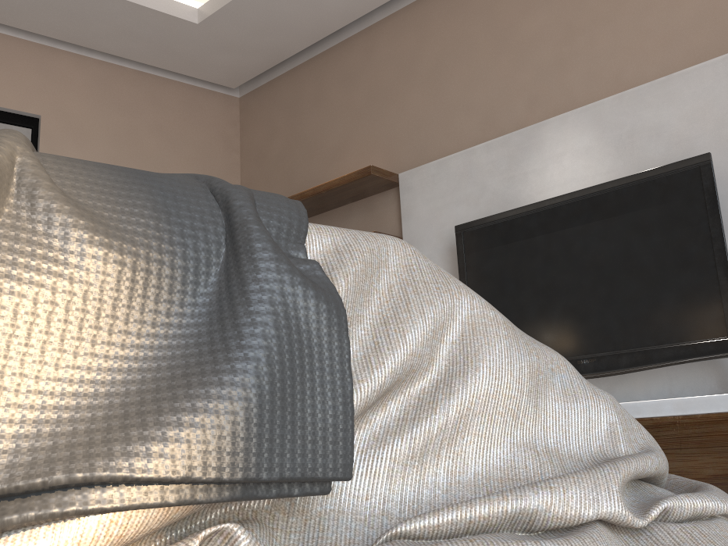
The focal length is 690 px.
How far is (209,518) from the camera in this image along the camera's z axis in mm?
479

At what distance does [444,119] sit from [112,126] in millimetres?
1917

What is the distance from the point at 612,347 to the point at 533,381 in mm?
1919

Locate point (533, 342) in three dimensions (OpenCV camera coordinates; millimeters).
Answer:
(165, 68, 653)

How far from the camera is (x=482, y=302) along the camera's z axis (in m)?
0.64

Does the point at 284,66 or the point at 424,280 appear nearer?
the point at 424,280

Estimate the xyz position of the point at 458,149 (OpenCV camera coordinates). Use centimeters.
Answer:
(45, -58, 322)

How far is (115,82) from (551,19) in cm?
250

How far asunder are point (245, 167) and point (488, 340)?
13.0ft

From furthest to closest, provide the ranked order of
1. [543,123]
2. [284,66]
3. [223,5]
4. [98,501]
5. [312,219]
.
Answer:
1. [284,66]
2. [312,219]
3. [223,5]
4. [543,123]
5. [98,501]

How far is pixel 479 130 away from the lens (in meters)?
3.14

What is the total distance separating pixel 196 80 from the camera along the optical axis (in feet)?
14.4

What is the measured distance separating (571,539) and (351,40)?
371 cm

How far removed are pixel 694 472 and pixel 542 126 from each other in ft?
5.11

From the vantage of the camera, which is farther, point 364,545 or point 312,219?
point 312,219

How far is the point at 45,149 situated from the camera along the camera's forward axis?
12.5 ft

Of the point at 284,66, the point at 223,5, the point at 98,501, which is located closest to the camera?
the point at 98,501

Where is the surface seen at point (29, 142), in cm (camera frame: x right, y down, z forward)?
(-23, -9, 50)

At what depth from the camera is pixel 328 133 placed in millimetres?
3891

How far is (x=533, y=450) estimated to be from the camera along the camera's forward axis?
1.89 feet

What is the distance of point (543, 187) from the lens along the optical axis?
2.82m

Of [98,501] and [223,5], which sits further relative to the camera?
[223,5]

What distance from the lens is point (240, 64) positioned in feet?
13.6
